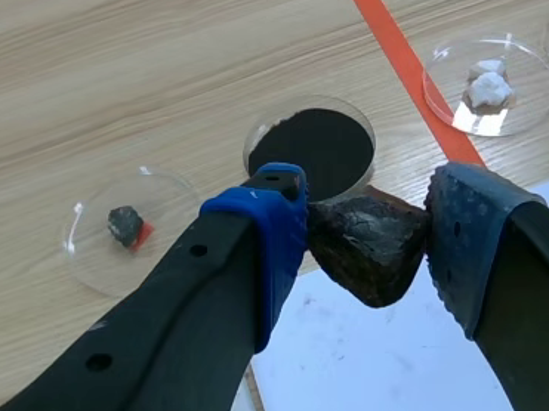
Question: How much distance lies between the surface at (111, 145) and the surface at (144, 297), point to point?
Answer: 35.2 cm

Question: I'd like the distance from the camera to the dark brown mineral located at (369, 255). If it isn't there, say missing.
Answer: 13.8 cm

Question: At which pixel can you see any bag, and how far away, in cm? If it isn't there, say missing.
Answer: missing

Question: How far away from the viewer does the surface at (499, 114) sit?
Answer: 38.1 cm

Question: is there a small dark stone here
(Y/N)
Answer: Y

